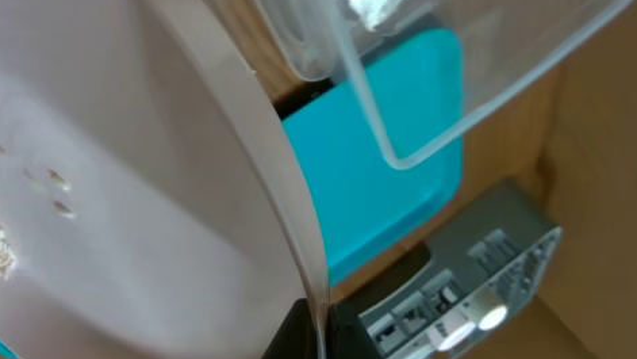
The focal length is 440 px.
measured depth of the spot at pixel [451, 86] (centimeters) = 38.7
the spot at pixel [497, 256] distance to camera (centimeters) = 62.3
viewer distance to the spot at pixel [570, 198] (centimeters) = 68.1
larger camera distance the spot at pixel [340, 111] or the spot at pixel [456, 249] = spot at pixel [456, 249]
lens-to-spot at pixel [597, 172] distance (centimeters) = 58.0
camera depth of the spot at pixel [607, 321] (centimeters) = 83.2
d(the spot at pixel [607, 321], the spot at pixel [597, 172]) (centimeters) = 41.6
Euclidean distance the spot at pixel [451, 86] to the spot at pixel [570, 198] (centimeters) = 41.8
